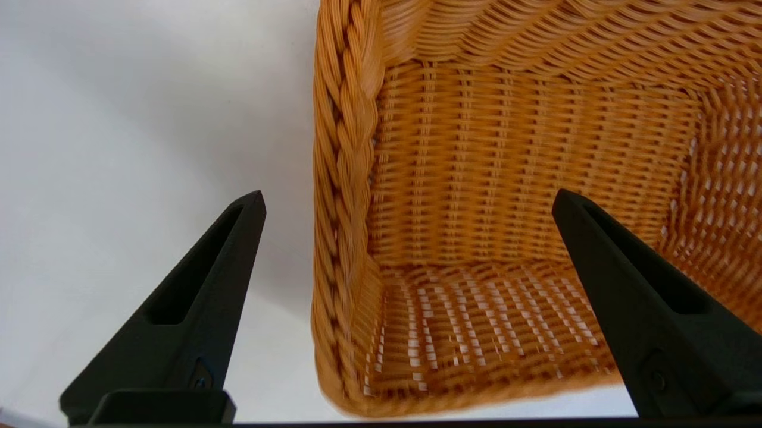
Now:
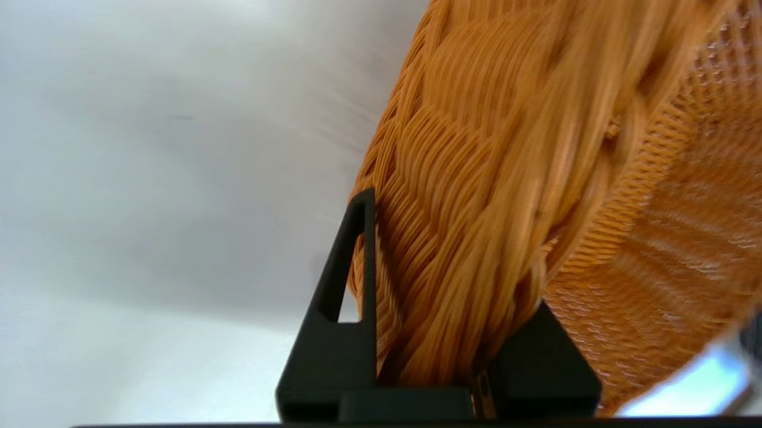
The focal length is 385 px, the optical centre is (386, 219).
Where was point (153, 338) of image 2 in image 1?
[254, 334]
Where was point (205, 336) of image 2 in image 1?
[288, 343]
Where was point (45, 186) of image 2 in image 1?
hidden
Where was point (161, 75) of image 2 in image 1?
hidden
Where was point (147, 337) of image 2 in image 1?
[251, 332]
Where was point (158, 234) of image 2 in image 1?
[288, 257]
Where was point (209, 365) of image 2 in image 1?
[282, 370]
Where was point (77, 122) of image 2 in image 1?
[272, 175]
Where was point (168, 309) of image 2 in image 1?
[272, 314]
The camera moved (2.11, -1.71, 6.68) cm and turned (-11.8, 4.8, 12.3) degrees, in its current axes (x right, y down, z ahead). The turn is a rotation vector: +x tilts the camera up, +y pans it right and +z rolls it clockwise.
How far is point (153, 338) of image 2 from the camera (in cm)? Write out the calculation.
Same point in image 1: (254, 334)
Lens distortion: small
With the camera's turn undone = (254, 334) rotated by (11.8, -4.8, -12.3) degrees = (243, 282)
Disparity in x = 243 - 153 = 90 px
Pixels from centre = 243 - 386 = -143 px
Depth = (focal length · move right - pixels from centre · move ahead) / disparity = (385 · 2.11 - (-143) · 6.68) / 90 = (812.35 - (-955.24)) / 90 = 1767.59 / 90 = 19.6 cm
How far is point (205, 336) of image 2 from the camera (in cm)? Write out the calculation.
Same point in image 1: (288, 343)
Lens distortion: small
With the camera's turn undone = (288, 343) rotated by (11.8, -4.8, -12.3) degrees = (279, 283)
Disparity in x = 279 - 205 = 74 px
Pixels from centre = 279 - 386 = -107 px
Depth = (focal length · move right - pixels from centre · move ahead) / disparity = (385 · 2.11 - (-107) · 6.68) / 74 = (812.35 - (-714.76)) / 74 = 1527.11 / 74 = 20.6 cm
